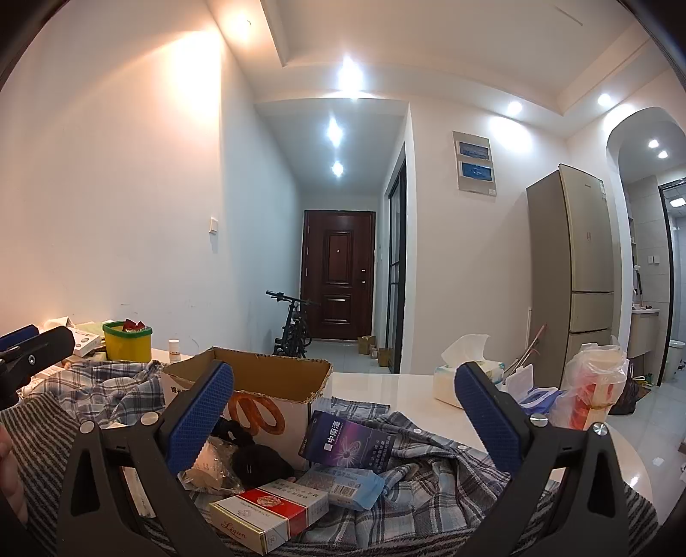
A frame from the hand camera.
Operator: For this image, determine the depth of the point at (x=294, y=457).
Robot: 9.2 in
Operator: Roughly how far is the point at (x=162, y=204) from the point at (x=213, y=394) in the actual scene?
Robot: 47.0 in
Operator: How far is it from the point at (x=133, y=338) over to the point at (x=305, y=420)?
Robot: 19.4 in
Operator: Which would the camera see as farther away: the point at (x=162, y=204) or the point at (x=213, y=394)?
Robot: the point at (x=162, y=204)
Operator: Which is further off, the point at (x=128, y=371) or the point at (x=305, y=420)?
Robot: the point at (x=128, y=371)
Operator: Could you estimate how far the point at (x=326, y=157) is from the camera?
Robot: 113.4 in
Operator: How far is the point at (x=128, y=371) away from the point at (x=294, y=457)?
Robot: 15.8 in
